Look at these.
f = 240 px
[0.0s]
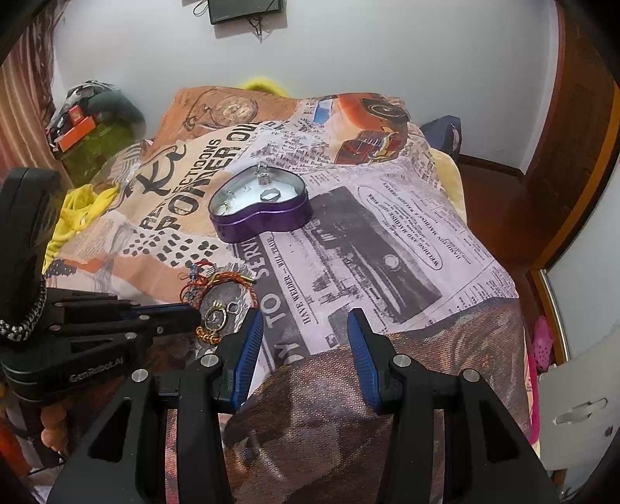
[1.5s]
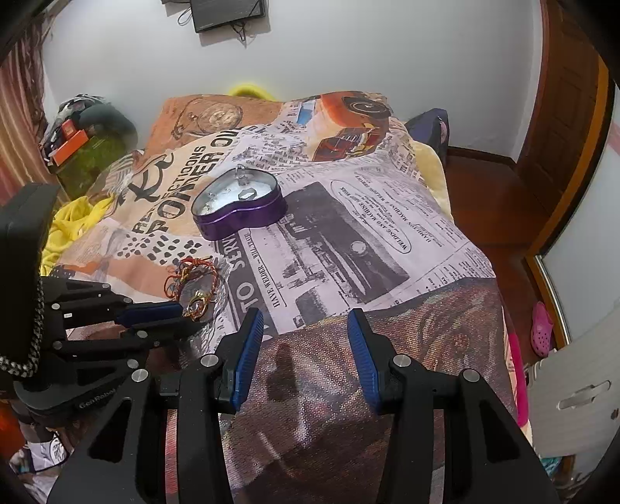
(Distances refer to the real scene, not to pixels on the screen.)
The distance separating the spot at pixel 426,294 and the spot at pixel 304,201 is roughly 6.4in.
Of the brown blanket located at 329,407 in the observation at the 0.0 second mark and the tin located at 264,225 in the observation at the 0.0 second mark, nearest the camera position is the brown blanket.
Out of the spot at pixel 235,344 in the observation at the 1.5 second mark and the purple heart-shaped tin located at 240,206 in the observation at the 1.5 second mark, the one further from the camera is the purple heart-shaped tin located at 240,206 in the observation at the 1.5 second mark.
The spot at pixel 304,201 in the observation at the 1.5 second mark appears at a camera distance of 10.4in.
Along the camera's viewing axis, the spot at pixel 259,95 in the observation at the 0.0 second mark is 26.1in out.
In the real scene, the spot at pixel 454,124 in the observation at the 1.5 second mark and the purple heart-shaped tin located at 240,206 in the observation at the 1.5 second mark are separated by 67.3in, point to point.
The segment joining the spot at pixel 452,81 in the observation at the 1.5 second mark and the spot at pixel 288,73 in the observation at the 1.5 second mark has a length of 40.7in.
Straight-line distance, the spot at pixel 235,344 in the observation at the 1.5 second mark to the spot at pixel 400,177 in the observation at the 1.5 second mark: 12.7in.
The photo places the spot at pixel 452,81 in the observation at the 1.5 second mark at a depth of 38.3in.
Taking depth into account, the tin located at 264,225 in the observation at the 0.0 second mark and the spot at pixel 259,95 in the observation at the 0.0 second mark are 26.6in apart.
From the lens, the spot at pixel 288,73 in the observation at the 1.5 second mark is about 42.5in away.
